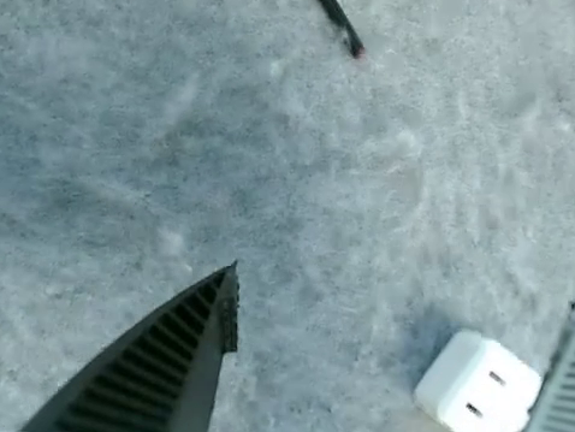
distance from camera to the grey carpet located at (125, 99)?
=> 20.9 centimeters.
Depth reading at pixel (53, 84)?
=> 20.2 centimeters.
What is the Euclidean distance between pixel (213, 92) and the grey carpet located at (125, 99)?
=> 3.4 centimeters.
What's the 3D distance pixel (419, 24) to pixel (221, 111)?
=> 9.0 centimeters.
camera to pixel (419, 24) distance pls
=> 22.7 centimeters.
